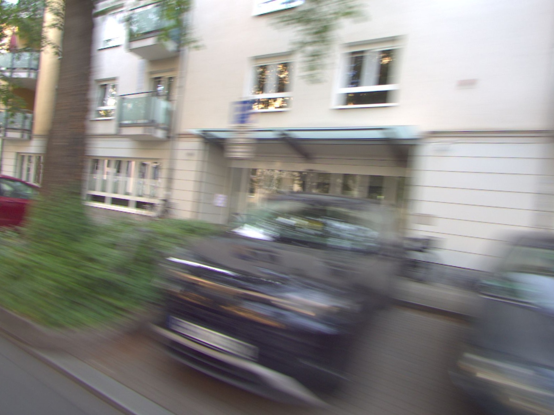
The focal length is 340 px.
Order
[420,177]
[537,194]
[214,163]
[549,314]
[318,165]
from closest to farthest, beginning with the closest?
[549,314] < [537,194] < [420,177] < [318,165] < [214,163]

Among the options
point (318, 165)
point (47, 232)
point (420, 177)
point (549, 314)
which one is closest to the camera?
point (549, 314)

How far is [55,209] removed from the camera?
422 cm

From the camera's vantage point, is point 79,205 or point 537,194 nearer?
point 79,205

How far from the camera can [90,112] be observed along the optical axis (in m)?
4.50

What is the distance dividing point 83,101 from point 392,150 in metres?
6.43

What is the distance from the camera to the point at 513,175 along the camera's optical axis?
6.96m

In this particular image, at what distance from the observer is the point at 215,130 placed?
9.71m

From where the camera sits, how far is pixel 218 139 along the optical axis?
10603 mm

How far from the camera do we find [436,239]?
749 centimetres

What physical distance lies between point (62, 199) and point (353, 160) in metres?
7.67

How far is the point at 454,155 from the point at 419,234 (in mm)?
1806

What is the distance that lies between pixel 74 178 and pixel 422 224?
6826 mm

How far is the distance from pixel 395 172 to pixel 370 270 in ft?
22.8

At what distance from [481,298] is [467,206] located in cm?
499

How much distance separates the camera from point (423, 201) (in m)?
7.76

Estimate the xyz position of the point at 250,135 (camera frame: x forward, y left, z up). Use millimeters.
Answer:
(6012, 465, 1221)

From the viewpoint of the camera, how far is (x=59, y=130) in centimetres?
420

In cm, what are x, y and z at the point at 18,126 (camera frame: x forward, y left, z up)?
(1645, 1261, 382)

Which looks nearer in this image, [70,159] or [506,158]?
[70,159]

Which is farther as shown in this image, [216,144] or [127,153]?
[127,153]

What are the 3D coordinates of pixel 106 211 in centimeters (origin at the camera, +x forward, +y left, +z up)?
(1326, 672, -16)

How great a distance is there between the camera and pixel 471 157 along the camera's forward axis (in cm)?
734
